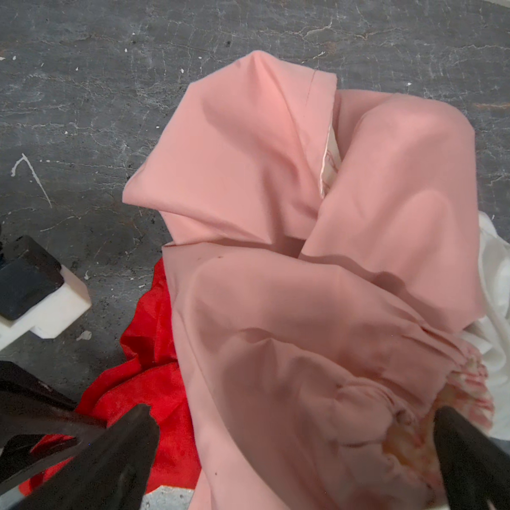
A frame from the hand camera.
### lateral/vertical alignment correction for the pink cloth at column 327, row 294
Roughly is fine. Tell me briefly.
19 millimetres right and 3 millimetres up, roughly.

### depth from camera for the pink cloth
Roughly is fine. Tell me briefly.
Around 150 millimetres.

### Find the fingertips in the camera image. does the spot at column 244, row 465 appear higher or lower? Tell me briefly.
The spot at column 244, row 465 is lower in the camera image.

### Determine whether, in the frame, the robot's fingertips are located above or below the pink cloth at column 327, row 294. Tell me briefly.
In the frame, the robot's fingertips are below the pink cloth at column 327, row 294.

